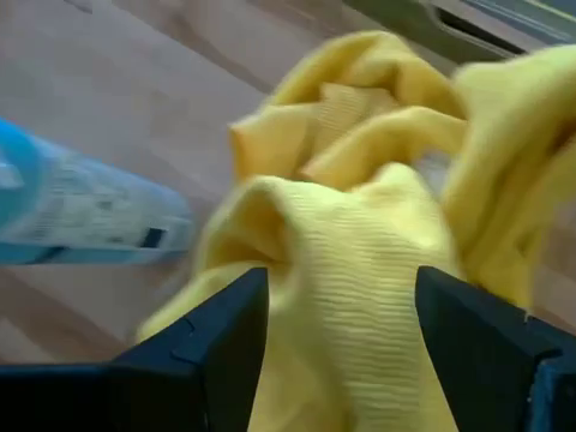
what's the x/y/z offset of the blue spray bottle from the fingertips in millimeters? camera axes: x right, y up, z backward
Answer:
[-119, 24, -39]
